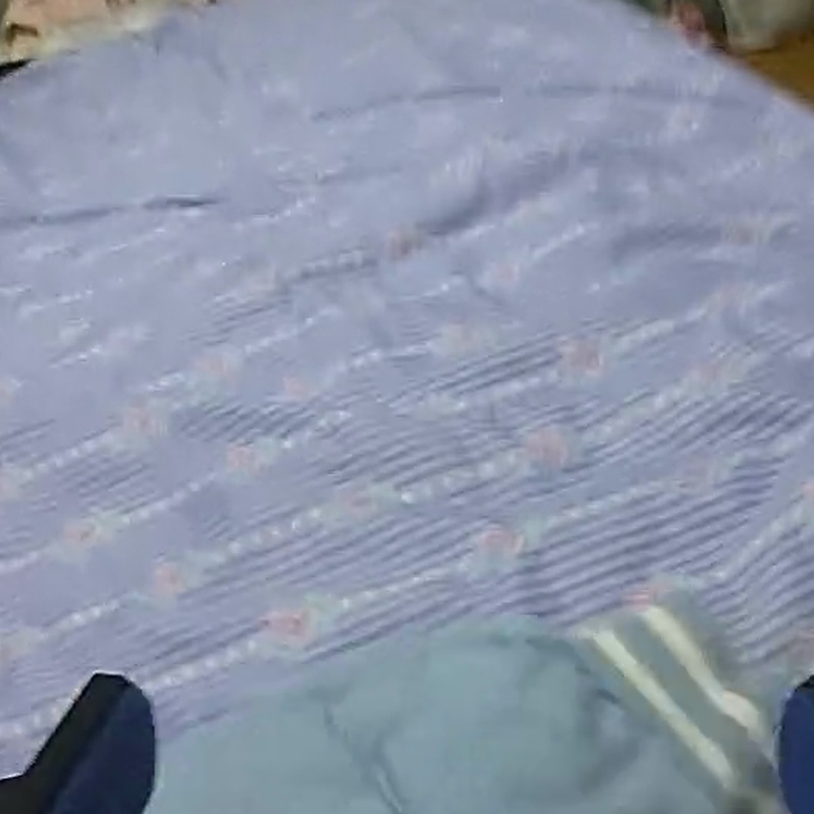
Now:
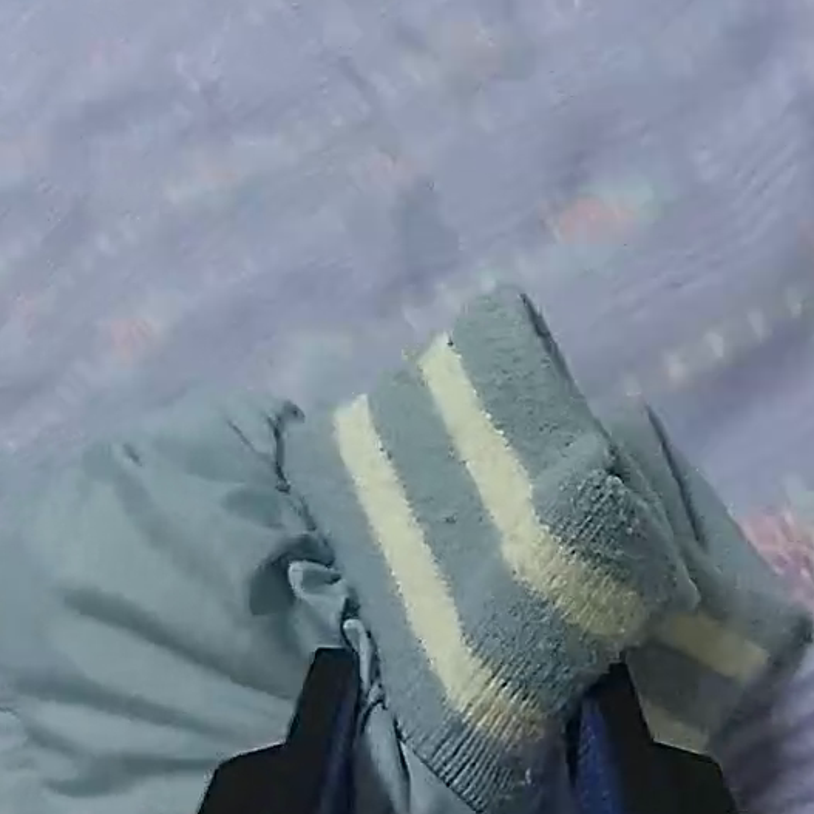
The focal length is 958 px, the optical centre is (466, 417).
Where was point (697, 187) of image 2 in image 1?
[720, 586]
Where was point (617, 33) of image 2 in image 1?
[660, 459]
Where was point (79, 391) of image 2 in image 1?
[249, 655]
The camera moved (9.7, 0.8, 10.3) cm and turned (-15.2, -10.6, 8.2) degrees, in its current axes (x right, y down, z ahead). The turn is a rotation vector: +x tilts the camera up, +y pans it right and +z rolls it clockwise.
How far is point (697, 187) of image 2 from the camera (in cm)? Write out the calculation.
In image 1: (720, 586)
Lens distortion: too large to triangulate
Estimated depth ≈ 19.4 cm
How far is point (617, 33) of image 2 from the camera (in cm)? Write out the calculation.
In image 1: (660, 459)
Lens distortion: too large to triangulate
Estimated depth ≈ 23.5 cm
